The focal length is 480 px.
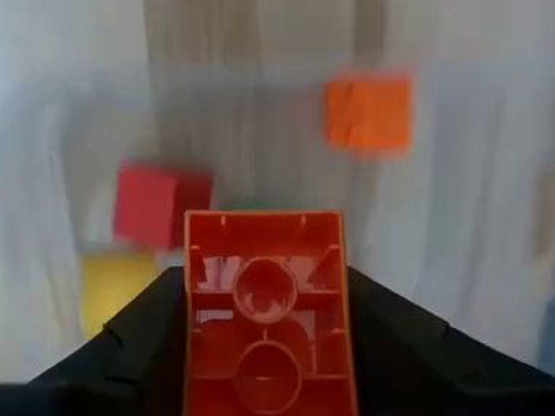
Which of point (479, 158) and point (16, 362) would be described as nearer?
point (16, 362)

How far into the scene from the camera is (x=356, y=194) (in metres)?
0.245

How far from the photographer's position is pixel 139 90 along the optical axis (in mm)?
189

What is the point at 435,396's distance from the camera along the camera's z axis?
0.064m

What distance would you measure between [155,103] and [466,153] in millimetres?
167

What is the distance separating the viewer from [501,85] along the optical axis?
0.263m

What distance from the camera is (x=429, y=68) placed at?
0.795 ft

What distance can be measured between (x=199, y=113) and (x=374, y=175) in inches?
3.76

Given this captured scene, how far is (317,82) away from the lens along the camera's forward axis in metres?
0.220

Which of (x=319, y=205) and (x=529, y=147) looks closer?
(x=319, y=205)

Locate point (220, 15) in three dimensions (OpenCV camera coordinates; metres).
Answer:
(-0.024, -0.080, 0.194)

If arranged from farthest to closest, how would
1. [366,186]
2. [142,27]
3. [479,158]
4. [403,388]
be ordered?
[479,158], [366,186], [142,27], [403,388]

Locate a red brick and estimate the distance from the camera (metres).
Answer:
[267,325], 0.087 metres

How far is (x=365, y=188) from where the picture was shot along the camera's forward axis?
0.809 feet

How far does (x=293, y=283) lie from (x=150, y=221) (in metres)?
0.110

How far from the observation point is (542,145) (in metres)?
0.287

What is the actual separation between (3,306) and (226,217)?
0.153 meters

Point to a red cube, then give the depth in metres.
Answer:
(161,205), 0.180 metres

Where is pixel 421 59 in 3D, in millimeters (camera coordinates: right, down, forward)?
(68, -72, 239)
